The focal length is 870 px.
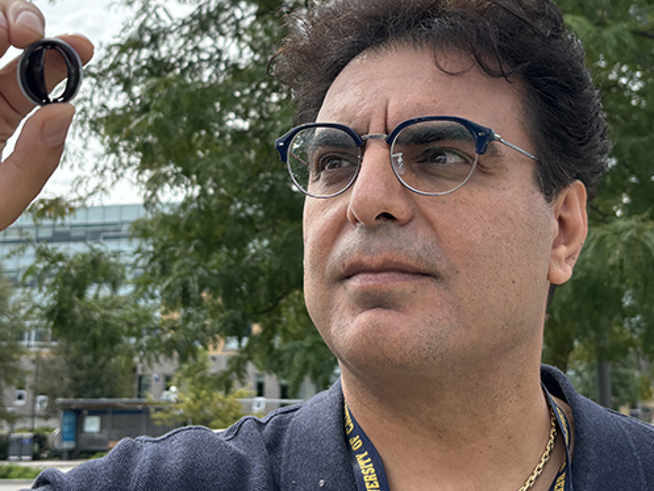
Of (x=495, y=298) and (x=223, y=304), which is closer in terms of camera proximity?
(x=495, y=298)

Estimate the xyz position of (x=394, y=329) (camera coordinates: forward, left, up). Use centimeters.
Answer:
(164, -12, -16)

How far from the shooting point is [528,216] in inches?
72.9

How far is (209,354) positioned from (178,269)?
2.02 m

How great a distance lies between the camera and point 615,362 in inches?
369

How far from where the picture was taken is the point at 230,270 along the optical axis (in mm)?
7082

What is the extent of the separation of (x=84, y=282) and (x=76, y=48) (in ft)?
20.1

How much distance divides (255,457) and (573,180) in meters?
1.00

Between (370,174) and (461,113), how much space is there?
25 centimetres

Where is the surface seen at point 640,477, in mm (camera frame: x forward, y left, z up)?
(1763, -624, -463)

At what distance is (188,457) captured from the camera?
166 cm

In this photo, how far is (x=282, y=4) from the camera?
7394mm

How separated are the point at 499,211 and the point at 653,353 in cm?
542

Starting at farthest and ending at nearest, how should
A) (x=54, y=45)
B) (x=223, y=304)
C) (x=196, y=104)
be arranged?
1. (x=223, y=304)
2. (x=196, y=104)
3. (x=54, y=45)

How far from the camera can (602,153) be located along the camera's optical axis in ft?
7.47

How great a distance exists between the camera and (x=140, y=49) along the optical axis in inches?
297

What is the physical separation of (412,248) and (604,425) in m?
0.63

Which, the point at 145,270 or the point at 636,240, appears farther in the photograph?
the point at 145,270

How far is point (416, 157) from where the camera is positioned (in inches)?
70.5

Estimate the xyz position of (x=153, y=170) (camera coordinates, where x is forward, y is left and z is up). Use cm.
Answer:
(752, 151, 65)

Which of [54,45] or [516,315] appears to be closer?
[54,45]

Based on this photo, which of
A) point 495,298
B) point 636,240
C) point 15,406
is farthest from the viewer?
point 15,406

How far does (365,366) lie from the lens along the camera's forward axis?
168cm
